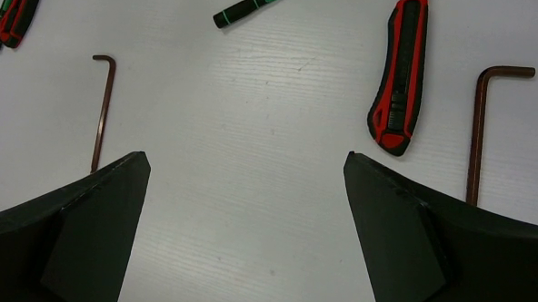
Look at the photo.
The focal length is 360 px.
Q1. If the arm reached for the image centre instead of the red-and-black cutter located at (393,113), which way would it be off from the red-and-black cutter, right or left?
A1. Left

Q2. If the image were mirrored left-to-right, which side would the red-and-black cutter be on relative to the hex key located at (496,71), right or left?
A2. Right

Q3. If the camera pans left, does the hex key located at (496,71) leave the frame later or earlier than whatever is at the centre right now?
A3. Earlier

